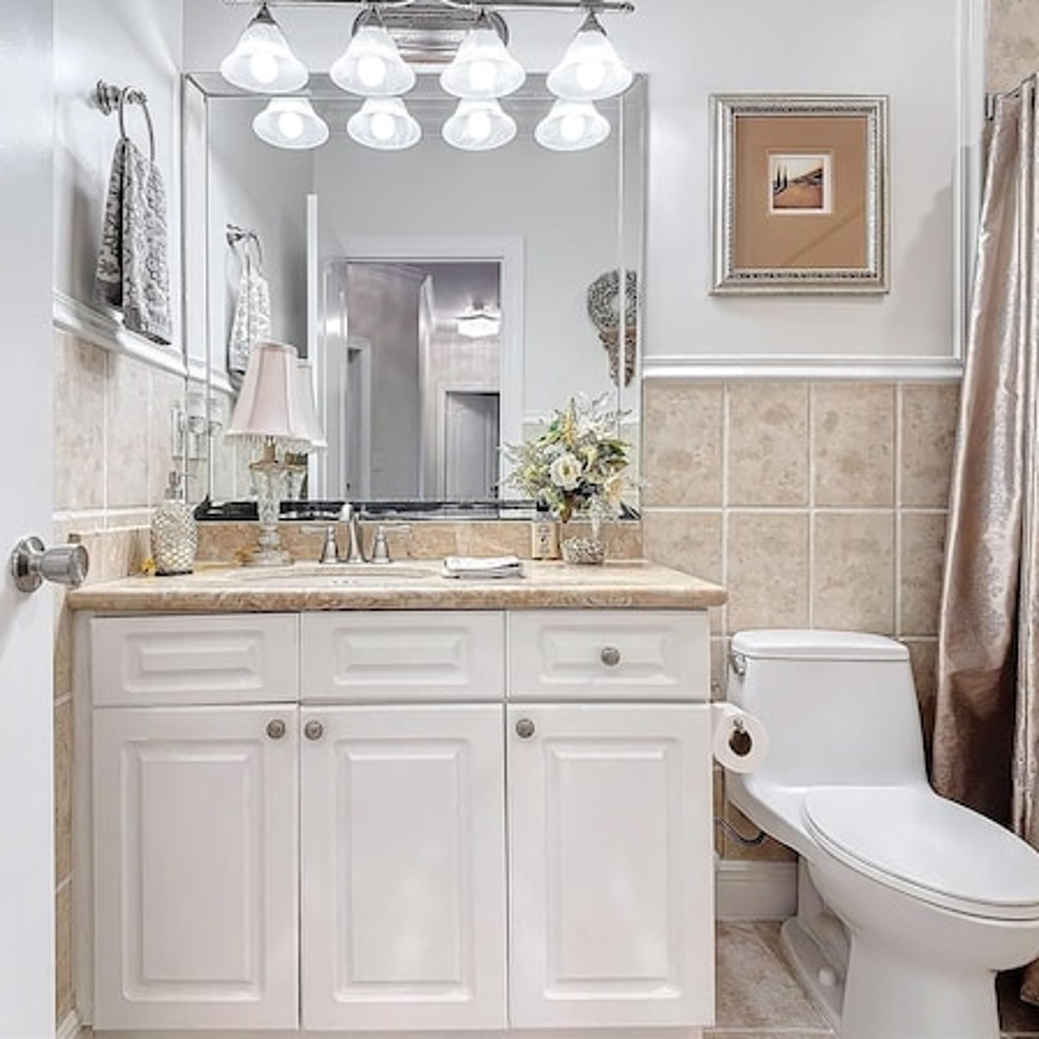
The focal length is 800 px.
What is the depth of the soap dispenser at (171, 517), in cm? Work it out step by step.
Edges: (174, 469), (174, 575)
True span: about 22.7 cm
Apparent span = 575 - 469 = 106 px
Distance from the camera = focal length * true span / apparent span = 800 * 22.7 / 106 = 171.3 cm
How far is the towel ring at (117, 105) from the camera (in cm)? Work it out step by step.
Edges: (88, 95), (156, 150)
True span: about 17.3 cm
Apparent span = sqrt((156 - 88)^2 + (150 - 95)^2) = 87 px
Distance from the camera = focal length * true span / apparent span = 800 * 17.3 / 87 = 159.1 cm
